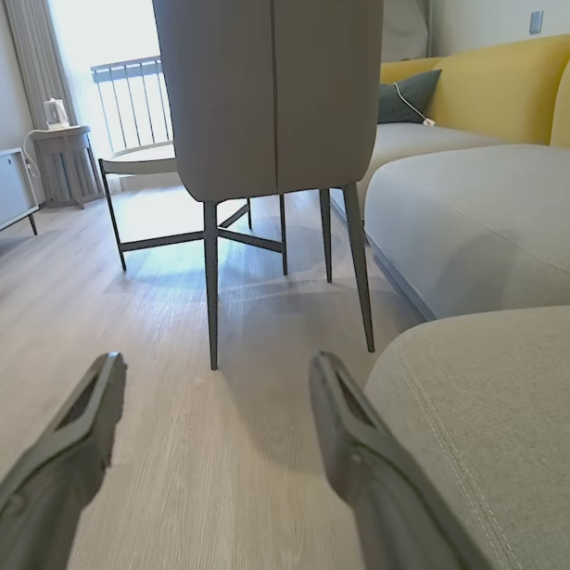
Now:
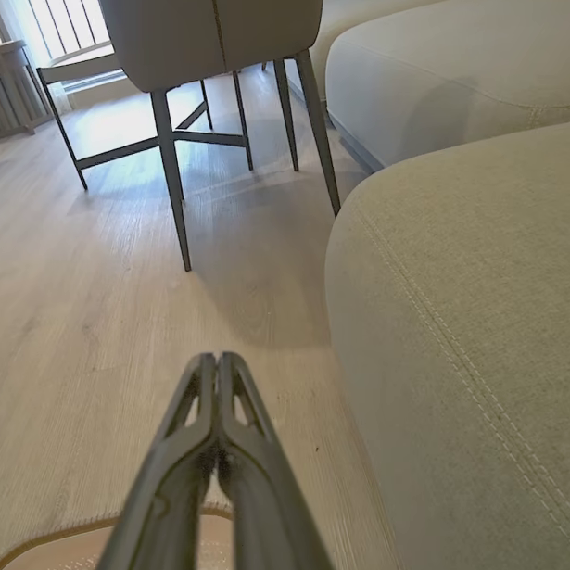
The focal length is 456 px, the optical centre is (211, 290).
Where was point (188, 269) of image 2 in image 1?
[214, 367]
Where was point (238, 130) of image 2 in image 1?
[277, 235]
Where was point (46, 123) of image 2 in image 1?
[97, 200]
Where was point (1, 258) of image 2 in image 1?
[31, 327]
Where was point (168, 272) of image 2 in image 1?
[193, 367]
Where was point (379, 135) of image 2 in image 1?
[417, 267]
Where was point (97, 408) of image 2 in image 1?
[104, 511]
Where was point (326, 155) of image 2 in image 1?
[362, 273]
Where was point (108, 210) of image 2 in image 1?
[143, 295]
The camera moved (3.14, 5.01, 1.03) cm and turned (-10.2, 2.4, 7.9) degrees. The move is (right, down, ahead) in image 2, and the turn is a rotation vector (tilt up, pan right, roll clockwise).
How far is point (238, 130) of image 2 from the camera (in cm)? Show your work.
In image 1: (277, 235)
Lens distortion: small
With the camera's turn undone = (277, 235) rotated by (10.2, -2.4, -7.9) degrees = (246, 143)
Disparity in y = 143 − 130 = 13 px
Pixels from centre = 143 − 290 = -147 px
Depth = (focal length × move down − pixels from centre × move ahead) / disparity = (456 × 5.01 − (-147) × 1.03) / 13 = (2284.56 − (-151.41)) / 13 = 2435.97 / 13 = 187.4 cm
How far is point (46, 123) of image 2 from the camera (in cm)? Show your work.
In image 1: (97, 200)
Lens distortion: small
With the camera's turn undone = (97, 200) rotated by (10.2, -2.4, -7.9) degrees = (52, 130)
Disparity in y = 130 − 123 = 7 px, too small to triangulate
Estimated depth ≈ 349.9 cm
